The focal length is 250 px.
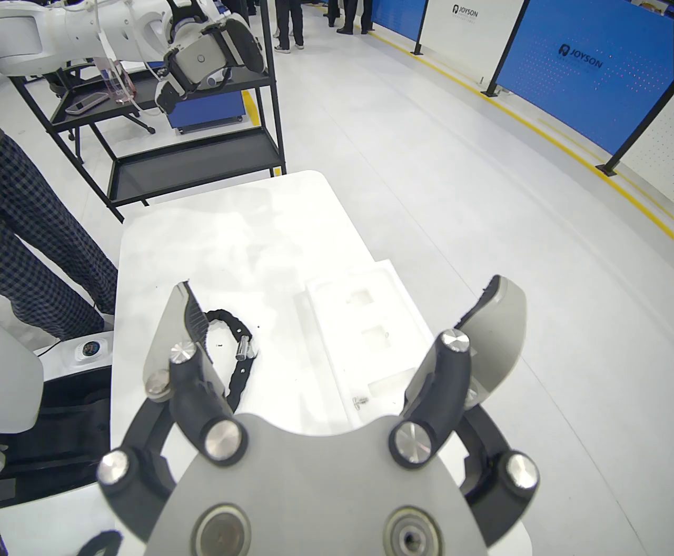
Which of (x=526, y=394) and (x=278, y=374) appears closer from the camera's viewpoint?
(x=278, y=374)

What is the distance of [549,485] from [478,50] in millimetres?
3682

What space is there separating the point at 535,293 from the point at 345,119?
1949 millimetres

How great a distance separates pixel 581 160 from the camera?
1.964m

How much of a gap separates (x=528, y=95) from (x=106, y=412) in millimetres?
3672

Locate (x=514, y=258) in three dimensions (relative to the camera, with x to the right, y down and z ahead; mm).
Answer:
(1059, -59, 1382)

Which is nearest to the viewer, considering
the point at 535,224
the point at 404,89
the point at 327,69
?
the point at 535,224

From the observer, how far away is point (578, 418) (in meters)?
0.939

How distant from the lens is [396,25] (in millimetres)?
3411

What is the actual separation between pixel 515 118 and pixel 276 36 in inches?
124.97

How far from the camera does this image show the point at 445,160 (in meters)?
1.886

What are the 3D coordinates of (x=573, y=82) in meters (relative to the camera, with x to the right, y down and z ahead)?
(2.076, -1.570, 1.867)

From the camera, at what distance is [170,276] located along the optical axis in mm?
592

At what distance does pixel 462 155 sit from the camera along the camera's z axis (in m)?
1.939

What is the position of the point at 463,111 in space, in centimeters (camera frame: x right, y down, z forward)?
(133.1, -153.5, 235.9)

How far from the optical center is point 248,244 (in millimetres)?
648

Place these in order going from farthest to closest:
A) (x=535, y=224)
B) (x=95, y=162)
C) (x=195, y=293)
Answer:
(x=95, y=162), (x=535, y=224), (x=195, y=293)

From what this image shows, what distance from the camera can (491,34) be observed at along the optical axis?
2341 millimetres

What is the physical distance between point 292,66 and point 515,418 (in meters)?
3.821

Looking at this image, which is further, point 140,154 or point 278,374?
point 140,154

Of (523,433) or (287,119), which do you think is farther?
(287,119)

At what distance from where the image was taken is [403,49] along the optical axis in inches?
130.56

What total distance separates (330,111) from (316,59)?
4.894ft
